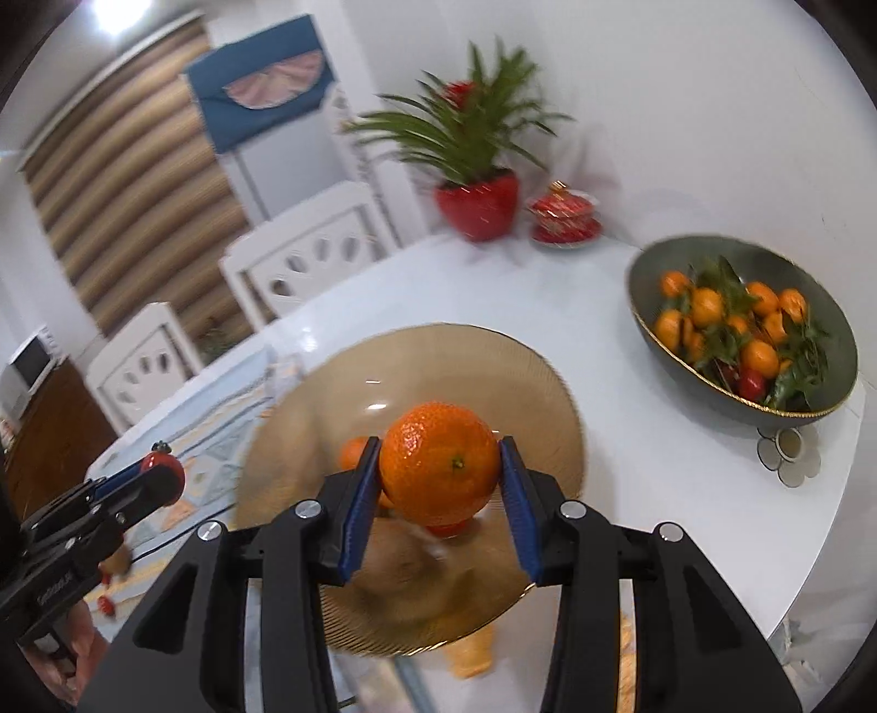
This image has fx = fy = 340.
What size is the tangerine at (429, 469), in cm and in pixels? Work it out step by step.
True size ~ 3.9 cm
Edges: (388, 494), (492, 433)
Apparent size = sqrt((492 - 388)**2 + (494 - 433)**2) = 121 px
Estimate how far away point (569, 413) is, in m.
0.206
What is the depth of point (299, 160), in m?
0.908
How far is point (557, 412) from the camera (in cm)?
22.2
